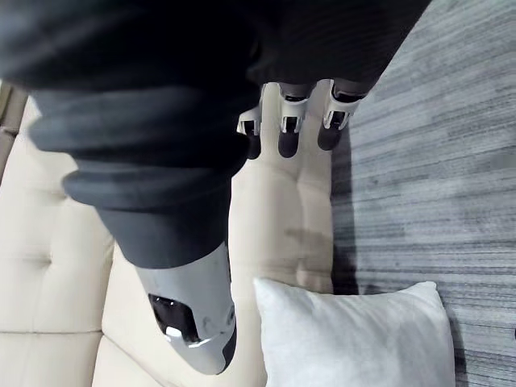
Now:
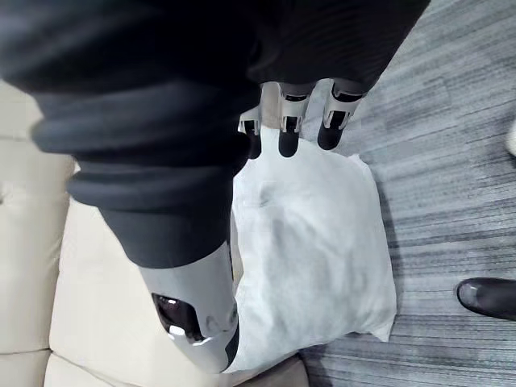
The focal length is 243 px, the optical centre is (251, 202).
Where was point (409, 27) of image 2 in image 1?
on the gripper
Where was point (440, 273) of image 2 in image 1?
[498, 308]
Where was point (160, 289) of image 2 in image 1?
on the gripper
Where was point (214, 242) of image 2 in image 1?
on the gripper
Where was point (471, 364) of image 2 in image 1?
out of view
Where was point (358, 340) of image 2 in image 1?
hidden
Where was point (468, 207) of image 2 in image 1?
out of view
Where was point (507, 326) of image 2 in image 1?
out of view
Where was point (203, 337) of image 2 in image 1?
on the gripper
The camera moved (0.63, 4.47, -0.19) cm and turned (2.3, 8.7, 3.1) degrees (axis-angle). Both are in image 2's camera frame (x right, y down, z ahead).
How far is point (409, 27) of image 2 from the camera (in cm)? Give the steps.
In image 1: it moves with the camera, so can't triangulate
Estimated depth ≈ 6.6 cm
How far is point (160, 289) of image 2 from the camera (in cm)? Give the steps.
In image 1: it moves with the camera, so can't triangulate
Estimated depth ≈ 6.4 cm
